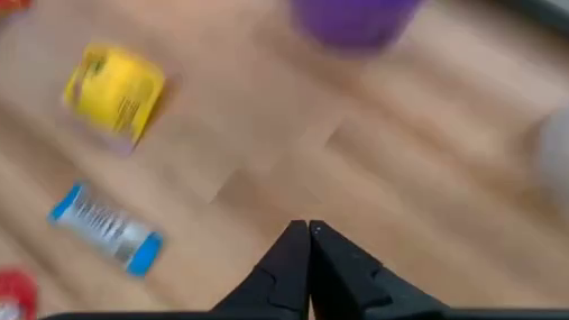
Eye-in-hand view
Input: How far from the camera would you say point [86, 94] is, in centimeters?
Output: 29.9 cm
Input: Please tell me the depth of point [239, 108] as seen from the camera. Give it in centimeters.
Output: 30.8 cm
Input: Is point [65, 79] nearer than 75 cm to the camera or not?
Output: Yes
